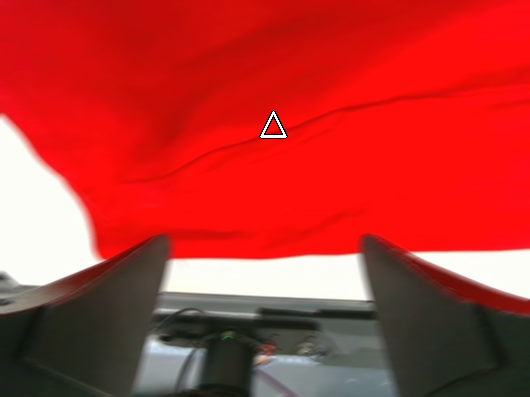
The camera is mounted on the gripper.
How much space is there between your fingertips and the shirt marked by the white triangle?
Roughly 6.2 cm.
